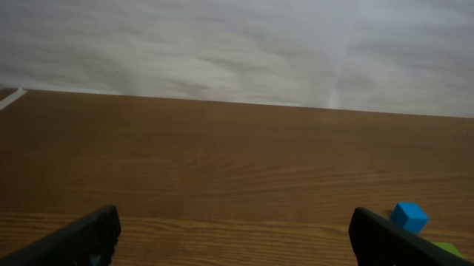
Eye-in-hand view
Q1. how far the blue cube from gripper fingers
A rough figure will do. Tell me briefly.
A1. The blue cube is located 31 cm from the end effector's fingertips.

